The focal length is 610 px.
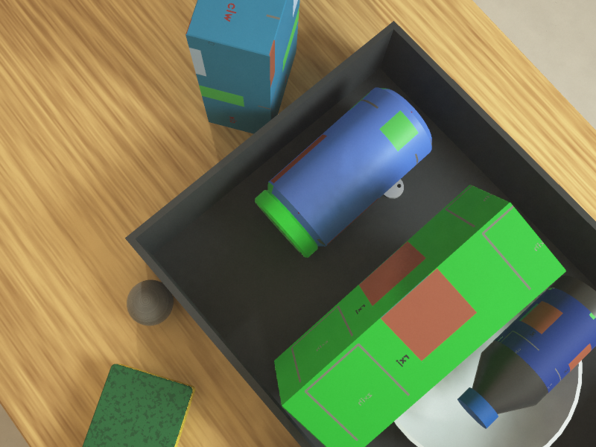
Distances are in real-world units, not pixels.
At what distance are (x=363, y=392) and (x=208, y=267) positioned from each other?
0.20m

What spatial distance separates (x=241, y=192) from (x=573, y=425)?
0.36 metres

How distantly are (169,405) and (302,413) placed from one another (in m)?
0.14

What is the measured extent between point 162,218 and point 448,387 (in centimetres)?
28.8

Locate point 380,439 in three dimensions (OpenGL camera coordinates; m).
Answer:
(0.071, -0.188, -0.526)

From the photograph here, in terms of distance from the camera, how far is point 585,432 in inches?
21.04

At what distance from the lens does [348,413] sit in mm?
427

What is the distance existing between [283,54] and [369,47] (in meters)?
0.08

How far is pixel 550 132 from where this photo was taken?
603mm

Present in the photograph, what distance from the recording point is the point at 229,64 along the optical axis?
1.516 feet

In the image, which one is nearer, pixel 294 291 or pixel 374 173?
pixel 374 173

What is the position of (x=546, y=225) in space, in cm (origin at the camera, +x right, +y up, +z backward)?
(22.9, -0.2, -56.0)

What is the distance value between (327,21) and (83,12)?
24.7 centimetres

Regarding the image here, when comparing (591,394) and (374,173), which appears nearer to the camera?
(374,173)

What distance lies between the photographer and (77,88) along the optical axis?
594 mm

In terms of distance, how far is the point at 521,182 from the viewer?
544mm

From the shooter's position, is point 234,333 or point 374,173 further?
point 234,333

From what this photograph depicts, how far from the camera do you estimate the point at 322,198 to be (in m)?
0.50

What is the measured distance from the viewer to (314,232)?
0.50m

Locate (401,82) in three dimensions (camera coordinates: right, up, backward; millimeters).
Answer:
(101, 138, -594)

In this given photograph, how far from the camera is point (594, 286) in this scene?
56.5cm
